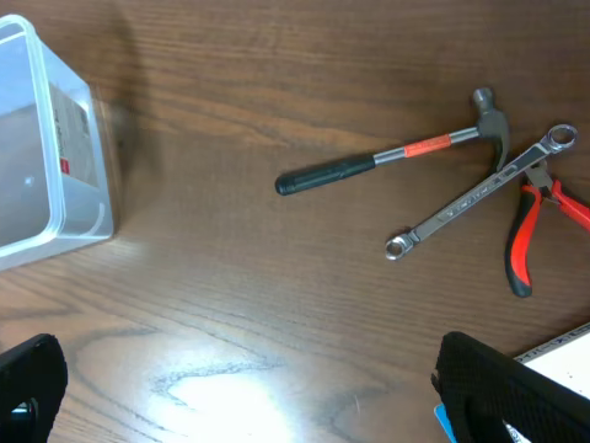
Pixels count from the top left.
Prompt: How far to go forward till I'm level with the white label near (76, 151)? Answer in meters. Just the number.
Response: 0.241

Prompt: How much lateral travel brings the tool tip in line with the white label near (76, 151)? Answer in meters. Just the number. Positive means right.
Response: -0.136

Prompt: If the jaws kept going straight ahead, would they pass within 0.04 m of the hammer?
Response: no

